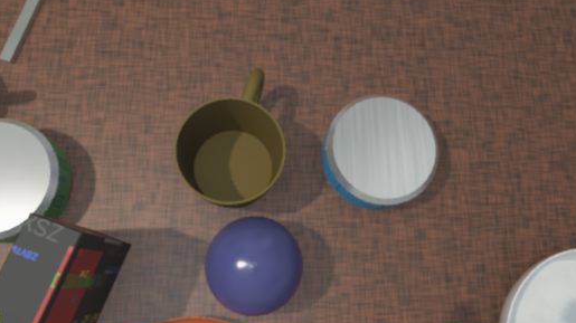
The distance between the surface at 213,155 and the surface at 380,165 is 5.0 inches.
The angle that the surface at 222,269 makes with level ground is 39 degrees.
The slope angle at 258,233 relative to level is 38 degrees.
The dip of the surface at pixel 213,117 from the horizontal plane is 85 degrees.
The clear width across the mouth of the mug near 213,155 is 2.8 inches.
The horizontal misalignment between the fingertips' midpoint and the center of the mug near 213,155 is 4.0 inches.
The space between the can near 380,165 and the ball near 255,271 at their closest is 2.0 inches.
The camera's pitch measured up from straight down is 14 degrees.
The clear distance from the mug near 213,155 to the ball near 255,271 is 0.3 inches.
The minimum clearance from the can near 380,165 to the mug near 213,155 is 1.4 inches.
